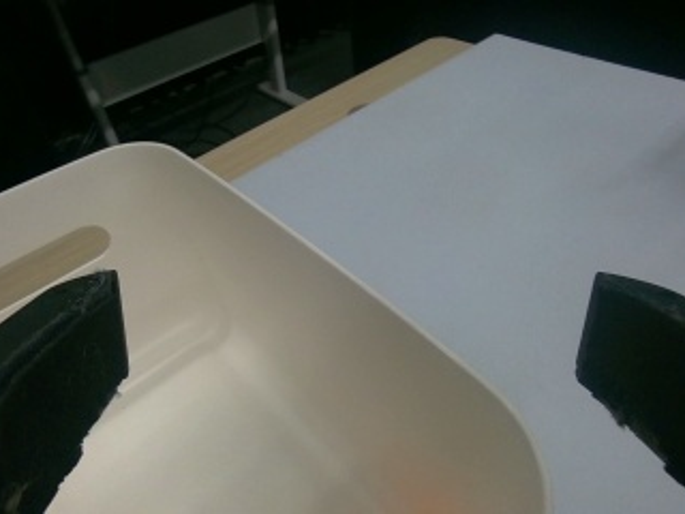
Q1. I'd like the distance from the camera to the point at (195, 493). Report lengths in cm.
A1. 25.4

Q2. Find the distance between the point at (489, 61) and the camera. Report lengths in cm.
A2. 61.8

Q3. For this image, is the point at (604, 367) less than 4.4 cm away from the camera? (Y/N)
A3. N

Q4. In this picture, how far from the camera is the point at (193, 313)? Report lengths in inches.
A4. 13.1

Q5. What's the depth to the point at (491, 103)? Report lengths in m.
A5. 0.543

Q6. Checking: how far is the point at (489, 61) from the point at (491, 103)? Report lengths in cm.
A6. 11.2

